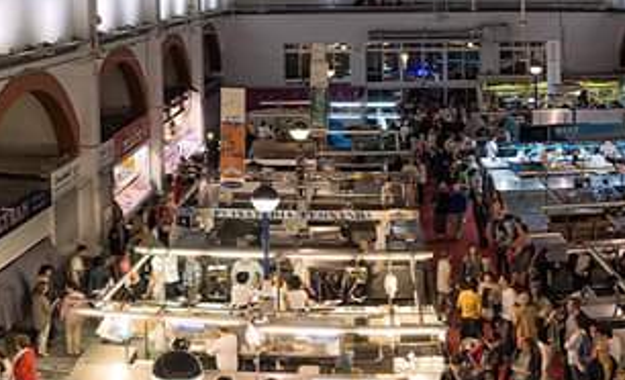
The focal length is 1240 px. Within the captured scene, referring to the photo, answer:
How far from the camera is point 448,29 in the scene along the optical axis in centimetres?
3833

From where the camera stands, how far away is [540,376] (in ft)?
48.0

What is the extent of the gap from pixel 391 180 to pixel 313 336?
28.4 feet

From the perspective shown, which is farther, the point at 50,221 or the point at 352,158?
the point at 352,158

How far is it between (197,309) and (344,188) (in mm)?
8721

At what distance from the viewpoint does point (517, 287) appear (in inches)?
694

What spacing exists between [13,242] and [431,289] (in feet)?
19.6

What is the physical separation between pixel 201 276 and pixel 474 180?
431 inches

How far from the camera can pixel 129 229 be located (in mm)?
22022

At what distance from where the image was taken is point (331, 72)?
38.8 m

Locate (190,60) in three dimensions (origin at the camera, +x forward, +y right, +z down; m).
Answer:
(32.04, -3.07, -3.31)

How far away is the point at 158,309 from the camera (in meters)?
13.2

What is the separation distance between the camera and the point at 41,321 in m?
17.0

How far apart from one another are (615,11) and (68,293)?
2553cm

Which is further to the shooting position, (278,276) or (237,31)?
(237,31)

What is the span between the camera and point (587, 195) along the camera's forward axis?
68.2 feet

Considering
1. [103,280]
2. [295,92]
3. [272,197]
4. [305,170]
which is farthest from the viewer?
[295,92]

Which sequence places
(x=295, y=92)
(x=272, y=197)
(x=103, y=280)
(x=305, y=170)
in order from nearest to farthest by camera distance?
(x=272, y=197) → (x=103, y=280) → (x=305, y=170) → (x=295, y=92)

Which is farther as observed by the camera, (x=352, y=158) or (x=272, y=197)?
(x=352, y=158)

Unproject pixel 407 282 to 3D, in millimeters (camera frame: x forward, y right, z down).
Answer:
(17047, 1305, 1276)

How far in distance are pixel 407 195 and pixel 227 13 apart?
59.9 feet

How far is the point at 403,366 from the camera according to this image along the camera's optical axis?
13.3 m

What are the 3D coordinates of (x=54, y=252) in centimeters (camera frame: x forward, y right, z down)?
(1953, -393, 95)
